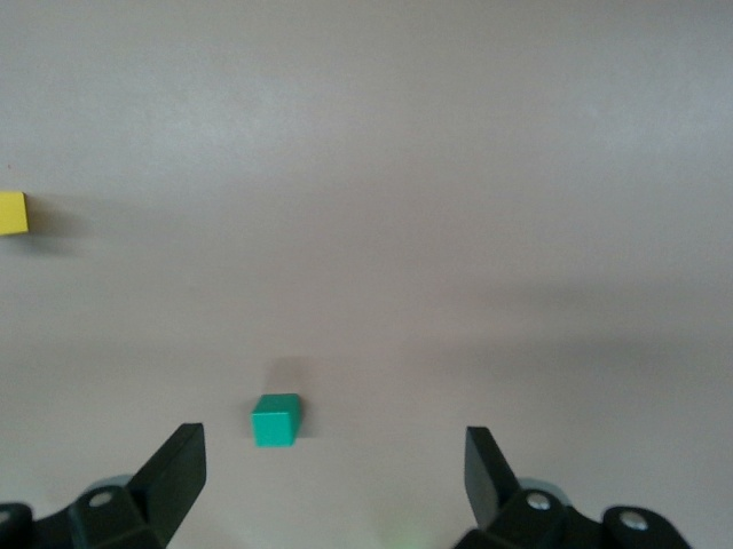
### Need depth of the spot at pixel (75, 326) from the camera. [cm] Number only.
59.0

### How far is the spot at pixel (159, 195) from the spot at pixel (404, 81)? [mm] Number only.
326

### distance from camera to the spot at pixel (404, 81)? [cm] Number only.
50.4

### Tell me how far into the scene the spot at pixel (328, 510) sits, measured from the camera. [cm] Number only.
63.6

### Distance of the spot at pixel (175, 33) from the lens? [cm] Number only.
50.4

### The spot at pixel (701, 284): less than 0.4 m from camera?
No.

